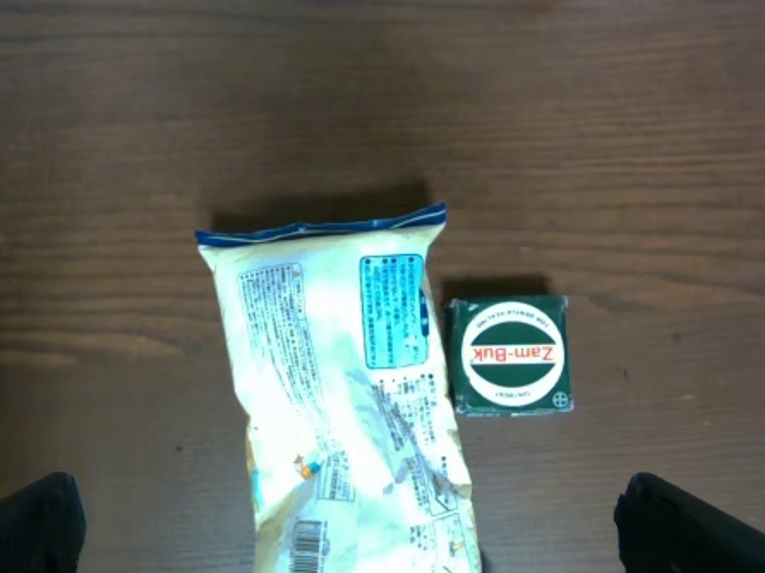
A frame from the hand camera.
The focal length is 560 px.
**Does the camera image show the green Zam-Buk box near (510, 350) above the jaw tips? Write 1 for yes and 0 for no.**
1

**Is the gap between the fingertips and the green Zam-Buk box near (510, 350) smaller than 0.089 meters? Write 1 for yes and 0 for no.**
0

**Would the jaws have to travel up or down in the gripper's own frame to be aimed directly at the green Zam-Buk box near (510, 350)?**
down

